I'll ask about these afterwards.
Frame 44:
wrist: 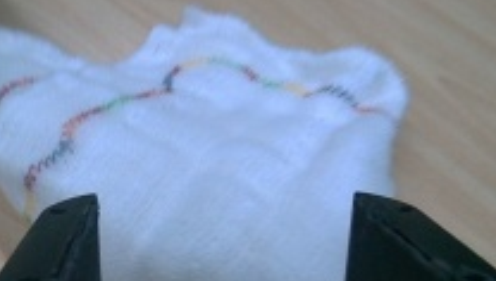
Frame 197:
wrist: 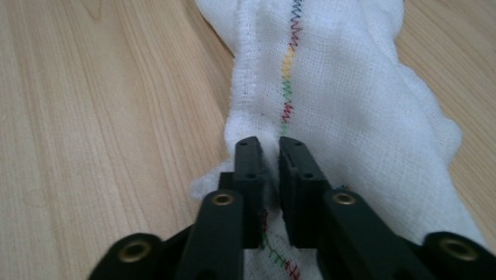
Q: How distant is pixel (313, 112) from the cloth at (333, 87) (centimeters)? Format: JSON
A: {"result_cm": 1.2}
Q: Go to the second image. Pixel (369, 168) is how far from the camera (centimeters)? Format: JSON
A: {"result_cm": 7.9}
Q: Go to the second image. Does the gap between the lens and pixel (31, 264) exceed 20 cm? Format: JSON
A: {"result": false}
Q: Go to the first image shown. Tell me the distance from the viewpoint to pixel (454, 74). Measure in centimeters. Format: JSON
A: {"result_cm": 25.5}
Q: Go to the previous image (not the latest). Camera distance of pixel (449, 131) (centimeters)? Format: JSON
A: {"result_cm": 23.2}
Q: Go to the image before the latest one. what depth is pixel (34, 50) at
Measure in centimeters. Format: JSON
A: {"result_cm": 19.9}
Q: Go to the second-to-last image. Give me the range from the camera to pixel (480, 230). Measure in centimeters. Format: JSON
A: {"result_cm": 20.4}
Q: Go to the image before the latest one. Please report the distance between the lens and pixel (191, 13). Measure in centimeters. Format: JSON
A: {"result_cm": 23.9}
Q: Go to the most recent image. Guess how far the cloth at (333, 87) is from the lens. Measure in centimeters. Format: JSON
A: {"result_cm": 9.1}
